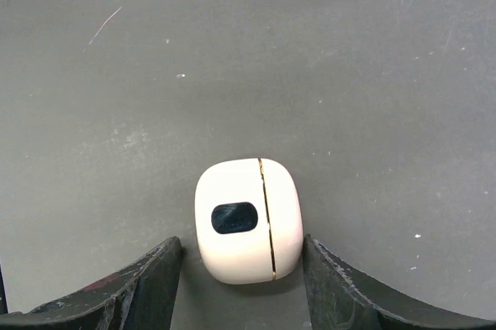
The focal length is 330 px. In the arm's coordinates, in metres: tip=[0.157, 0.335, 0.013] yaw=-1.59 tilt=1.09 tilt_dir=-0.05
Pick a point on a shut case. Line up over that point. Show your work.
Shut case: at (249, 219)
Where the gripper would land: (242, 246)
Error right in the picture ~ 0.001 m
Error up in the picture ~ 0.009 m
Picture right, in the arm's axes = (cos(yaw), sin(yaw)) = (cos(-1.59), sin(-1.59)) = (-0.019, -1.000)
Picture up, in the arm's axes = (-sin(yaw), cos(yaw)) = (1.000, -0.019)
Move = error right * picture right + error up * picture up = 0.001 * (-0.019, -1.000) + 0.009 * (1.000, -0.019) = (0.009, -0.001) m
Goal = tip + move = (0.157, 0.335) + (0.009, -0.001) = (0.166, 0.334) m
Length of the move = sqrt(0.009**2 + (-0.001)**2) = 0.009 m
Lined up to begin with (within 0.02 m)? 0.009 < 0.02, so yes
